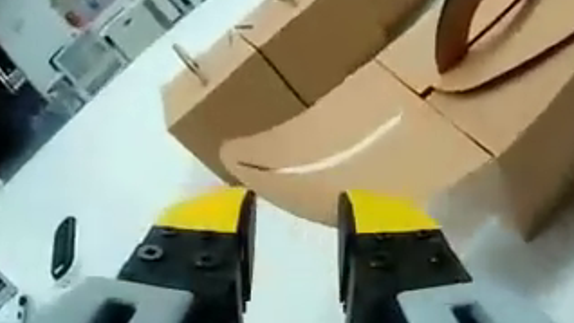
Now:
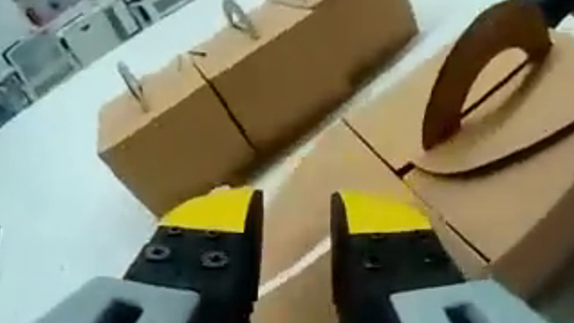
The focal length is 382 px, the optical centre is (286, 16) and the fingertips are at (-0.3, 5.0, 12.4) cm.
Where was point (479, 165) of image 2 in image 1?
[486, 81]
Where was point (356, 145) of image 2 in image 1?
[386, 77]
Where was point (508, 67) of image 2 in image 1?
[505, 0]
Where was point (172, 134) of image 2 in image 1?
[229, 101]
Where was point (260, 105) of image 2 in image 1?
[306, 64]
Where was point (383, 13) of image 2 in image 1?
out of view
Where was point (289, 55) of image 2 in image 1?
[327, 16]
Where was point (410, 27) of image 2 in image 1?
out of view
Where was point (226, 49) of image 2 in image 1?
[270, 19]
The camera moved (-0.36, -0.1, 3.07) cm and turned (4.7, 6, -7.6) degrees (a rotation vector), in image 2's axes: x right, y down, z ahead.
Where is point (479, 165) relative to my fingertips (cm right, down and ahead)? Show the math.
In image 1: (486, 81)
Lens distortion: too large to triangulate
Estimated depth ≈ 10.0 cm
Right of the camera ≈ 5.9 cm
Down from the camera ≈ 4.5 cm
From the fingertips = (right, down, depth) - fingertips = (5.9, 4.5, 10.0) - (-0.3, 5.0, 12.4) = (6.2, -0.5, -2.4) cm
Between the fingers? no
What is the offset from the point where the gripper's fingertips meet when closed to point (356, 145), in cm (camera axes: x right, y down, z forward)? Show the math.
In image 1: (386, 77)
Lens distortion: too large to triangulate
Estimated depth ≈ 14.5 cm
Right of the camera ≈ 2.8 cm
Down from the camera ≈ 5.1 cm
From the fingertips = (right, down, depth) - fingertips = (2.8, 5.1, 14.5) - (-0.3, 5.0, 12.4) = (3.1, 0.1, 2.1) cm
Between the fingers? no
